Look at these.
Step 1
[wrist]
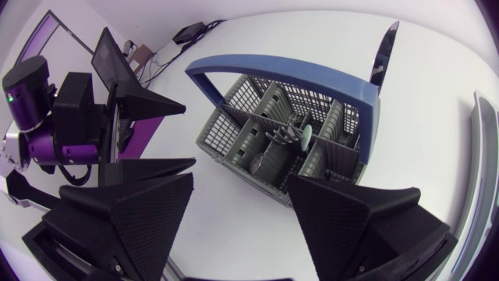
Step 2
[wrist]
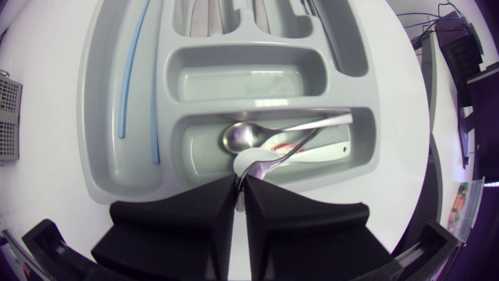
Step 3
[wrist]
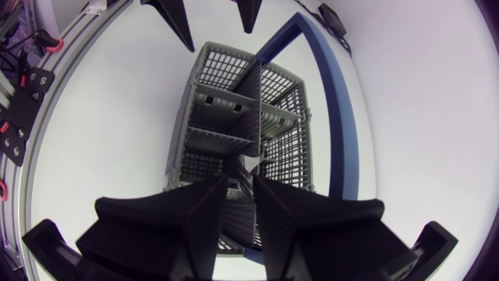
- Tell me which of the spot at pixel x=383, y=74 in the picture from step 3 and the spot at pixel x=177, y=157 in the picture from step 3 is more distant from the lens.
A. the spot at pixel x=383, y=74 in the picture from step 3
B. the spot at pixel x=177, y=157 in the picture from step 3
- A. the spot at pixel x=383, y=74 in the picture from step 3
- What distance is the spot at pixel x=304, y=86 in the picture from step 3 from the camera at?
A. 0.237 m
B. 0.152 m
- A. 0.237 m
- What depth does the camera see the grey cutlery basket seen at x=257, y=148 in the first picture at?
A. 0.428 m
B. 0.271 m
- B. 0.271 m
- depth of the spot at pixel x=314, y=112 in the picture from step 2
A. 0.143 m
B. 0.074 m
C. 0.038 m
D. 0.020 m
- A. 0.143 m
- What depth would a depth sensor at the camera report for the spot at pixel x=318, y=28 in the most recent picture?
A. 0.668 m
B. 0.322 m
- A. 0.668 m
